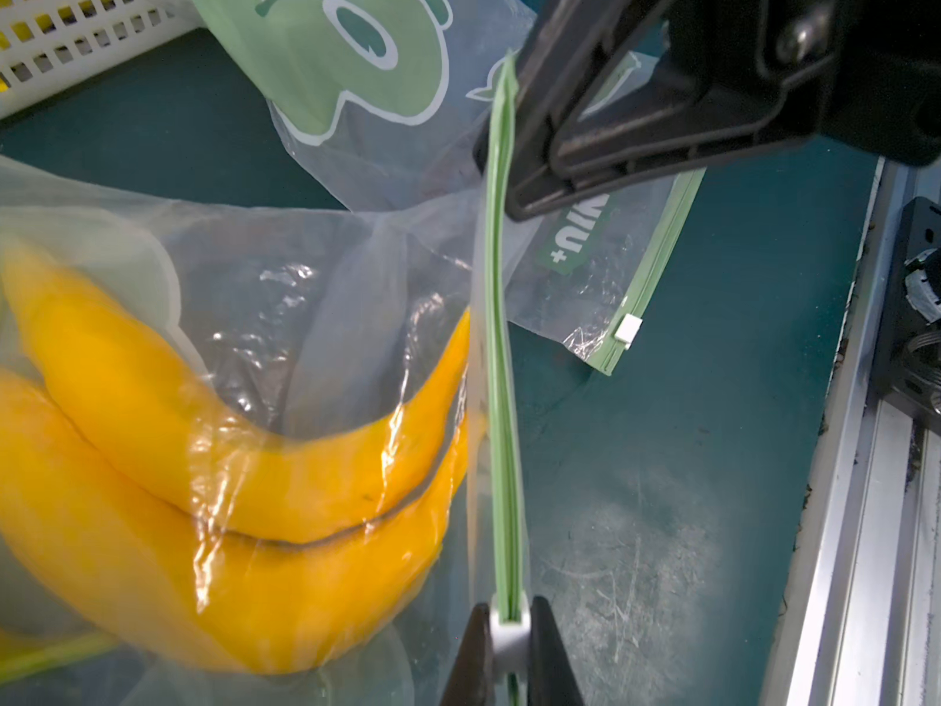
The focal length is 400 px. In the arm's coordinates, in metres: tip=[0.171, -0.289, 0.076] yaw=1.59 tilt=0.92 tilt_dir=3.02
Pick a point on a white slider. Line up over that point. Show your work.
White slider: at (510, 639)
Where the gripper would land: (509, 589)
Offset right in the picture: about -0.002 m
Offset up in the picture: about -0.008 m
Picture right, in the arm's axes = (cos(yaw), sin(yaw)) = (cos(1.59), sin(1.59)) = (-0.019, 1.000)
Picture up, in the arm's axes = (-sin(yaw), cos(yaw)) = (-1.000, -0.019)
Move = offset right * picture right + offset up * picture up = -0.002 * (-0.019, 1.000) + (-0.008) * (-1.000, -0.019) = (0.008, -0.002) m
Goal = tip + move = (0.171, -0.289) + (0.008, -0.002) = (0.179, -0.291) m
Length of the move = sqrt(0.008^2 + (-0.002)^2) = 0.008 m
Lined up to begin with (within 0.02 m)? 0.008 < 0.02, so yes
